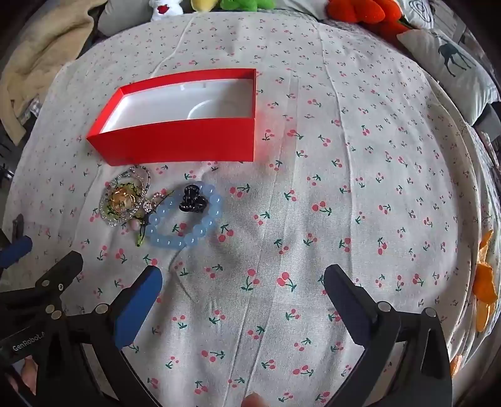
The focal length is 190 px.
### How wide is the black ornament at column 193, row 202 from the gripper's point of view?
About 0.9 inches.

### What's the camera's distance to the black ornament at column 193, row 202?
About 6.6 inches.

